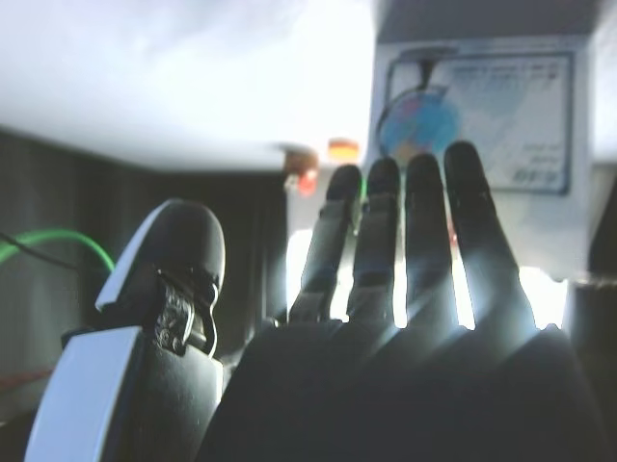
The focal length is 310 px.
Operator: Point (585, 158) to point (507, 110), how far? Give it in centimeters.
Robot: 5.4 cm
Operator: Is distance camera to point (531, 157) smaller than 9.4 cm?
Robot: no
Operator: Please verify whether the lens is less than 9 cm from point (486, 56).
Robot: no
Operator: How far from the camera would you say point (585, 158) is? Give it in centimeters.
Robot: 18.4 cm
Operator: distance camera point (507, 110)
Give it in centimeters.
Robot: 19.7 cm
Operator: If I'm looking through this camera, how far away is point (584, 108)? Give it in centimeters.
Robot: 18.4 cm
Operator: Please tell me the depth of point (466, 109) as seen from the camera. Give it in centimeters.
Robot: 20.3 cm
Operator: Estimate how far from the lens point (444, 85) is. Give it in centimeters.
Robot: 20.9 cm
